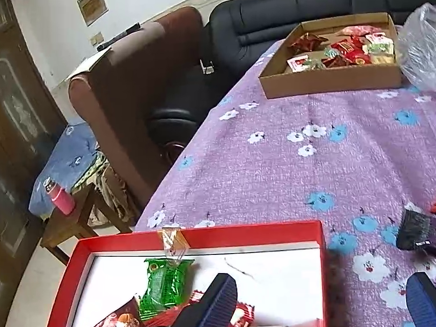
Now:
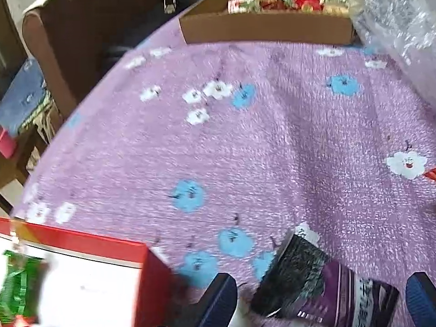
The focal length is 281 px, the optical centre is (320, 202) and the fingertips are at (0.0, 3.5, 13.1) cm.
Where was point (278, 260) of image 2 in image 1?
[402, 224]
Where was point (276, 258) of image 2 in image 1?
[400, 223]
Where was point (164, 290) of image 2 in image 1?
[325, 260]
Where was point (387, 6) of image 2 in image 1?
[425, 55]
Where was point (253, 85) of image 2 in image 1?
[344, 125]
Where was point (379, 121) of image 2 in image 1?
out of view
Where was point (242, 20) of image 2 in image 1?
[315, 77]
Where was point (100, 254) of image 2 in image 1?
[265, 243]
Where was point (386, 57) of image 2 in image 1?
[430, 92]
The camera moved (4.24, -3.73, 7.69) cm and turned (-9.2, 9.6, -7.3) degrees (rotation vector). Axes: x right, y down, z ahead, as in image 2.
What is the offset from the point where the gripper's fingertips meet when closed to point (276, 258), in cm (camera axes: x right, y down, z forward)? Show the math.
In image 1: (400, 223)
Lens distortion: small
With the camera's turn undone = (400, 223) rotated by (9.2, -9.6, 7.3) degrees = (351, 185)
Disparity in x = 351 - 276 = 75 px
Pixels from centre = 351 - 320 = 31 px
Depth = (focal length * move right - pixels from centre * move ahead) / disparity = (281 * 4.24 - 31 * 7.69) / 75 = (1191.44 - 238.39) / 75 = 953.05 / 75 = 12.7 cm
Right of the camera = (x - centre x) * depth / focal length = (276 - 320) * 12.7 / 281 = -2.0 cm
Down from the camera = (y - centre y) * depth / focal length = (258 - 202) * 12.7 / 281 = 2.5 cm
From the fingertips = (right, down, depth) - fingertips = (-2.0, 2.5, 12.7) - (0.0, 3.5, 13.1) = (-2.0, -1.0, -0.4) cm
Between the fingers? maybe
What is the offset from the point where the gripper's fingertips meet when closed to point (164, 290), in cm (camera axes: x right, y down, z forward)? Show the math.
In image 1: (325, 260)
Lens distortion: too large to triangulate
Depth by eye: about 11.7 cm
Right of the camera: about -7.6 cm
Down from the camera: about 4.3 cm
From the fingertips = (right, down, depth) - fingertips = (-7.6, 4.3, 11.7) - (0.0, 3.5, 13.1) = (-7.6, 0.8, -1.4) cm
Between the fingers? no
